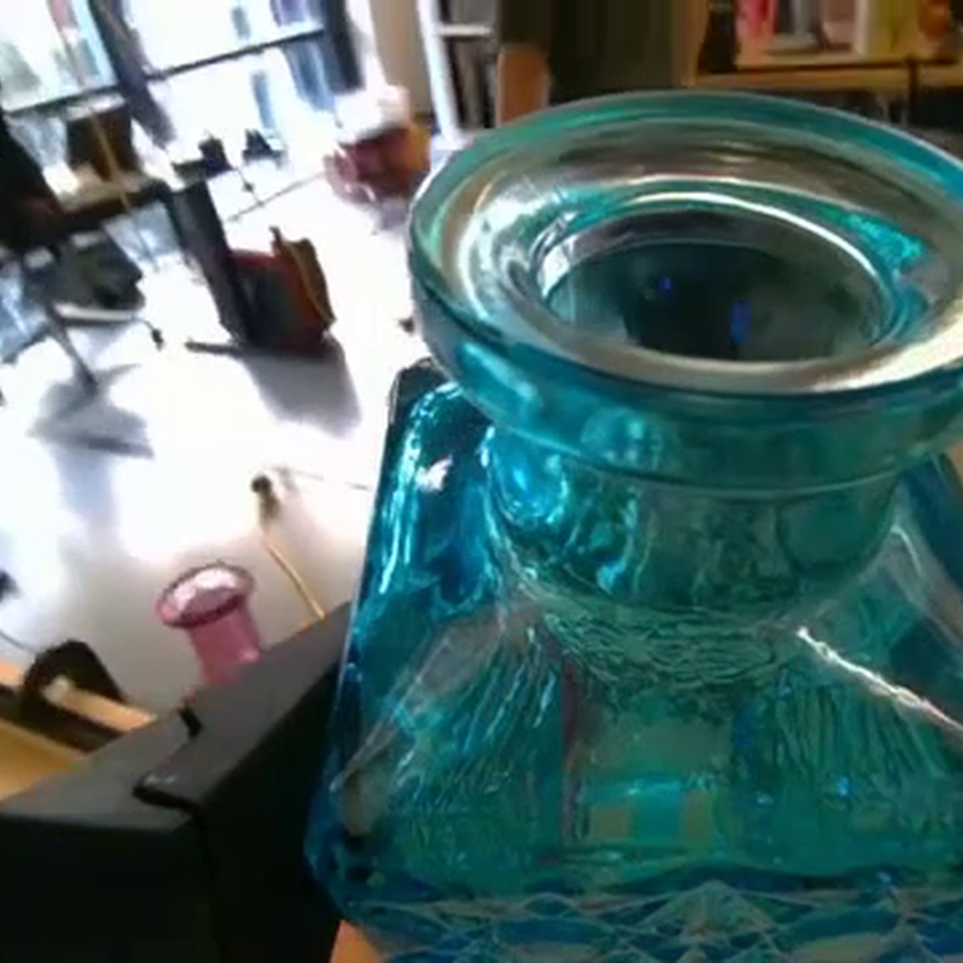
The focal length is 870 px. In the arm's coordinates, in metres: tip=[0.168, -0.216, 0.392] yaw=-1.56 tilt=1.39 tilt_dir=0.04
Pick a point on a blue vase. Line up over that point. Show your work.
Blue vase: pixel (710, 747)
Going straight down, the gripper lands at: (661, 628)
Offset right in the image ≈ 0.004 m
Offset up in the image ≈ -0.034 m
Image right, in the arm's axes = (cos(yaw), sin(yaw)) = (cos(-1.56), sin(-1.56)) = (0.011, -1.000)
Image up, in the arm's axes = (-sin(yaw), cos(yaw)) = (1.000, 0.011)
Move = offset right * image right + offset up * image up = 0.004 * (0.011, -1.000) + (-0.034) * (1.000, 0.011) = (-0.034, -0.004) m
New position = tip + move = (0.168, -0.216) + (-0.034, -0.004) = (0.134, -0.220) m
Distance to move = sqrt((-0.034)^2 + (-0.004)^2) = 0.034 m
Lined up already (within 0.02 m)? 0.034 >= 0.02, so no
